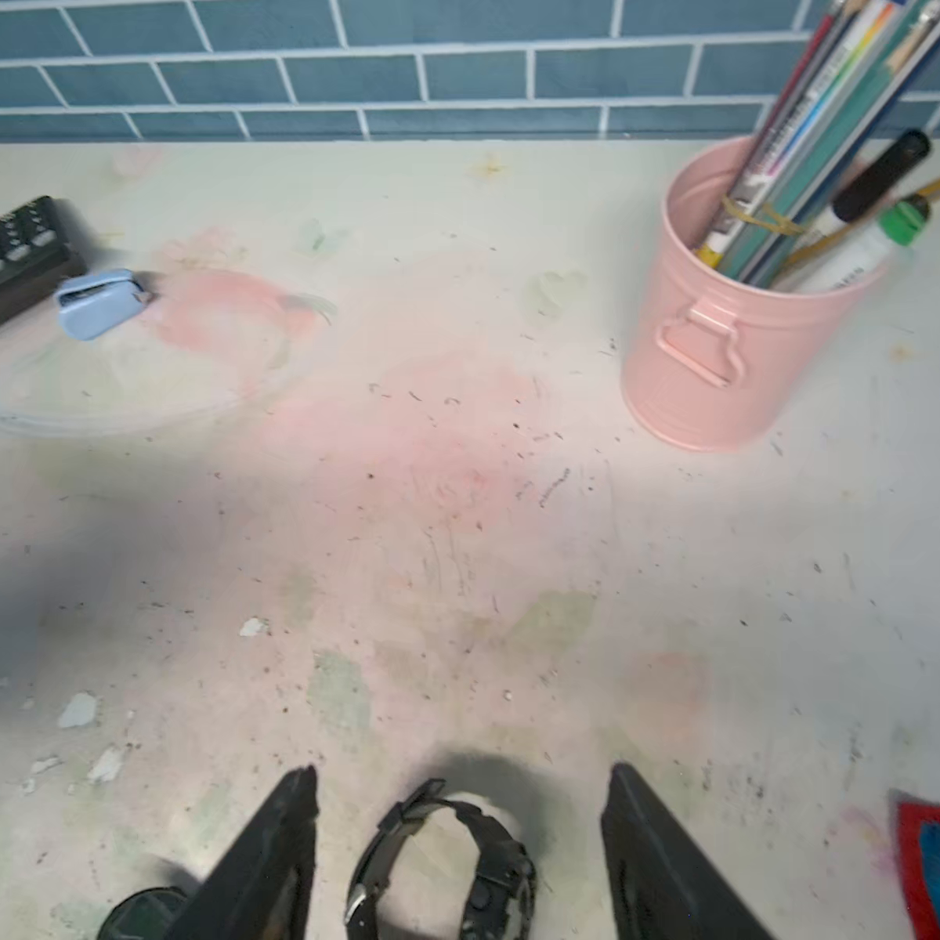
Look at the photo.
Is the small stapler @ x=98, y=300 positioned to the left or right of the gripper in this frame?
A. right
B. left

B

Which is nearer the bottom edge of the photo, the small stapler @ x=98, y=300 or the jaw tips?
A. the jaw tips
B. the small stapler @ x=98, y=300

A

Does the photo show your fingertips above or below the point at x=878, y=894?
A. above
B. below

A

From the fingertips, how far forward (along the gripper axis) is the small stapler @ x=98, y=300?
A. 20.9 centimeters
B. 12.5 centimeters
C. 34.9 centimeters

C

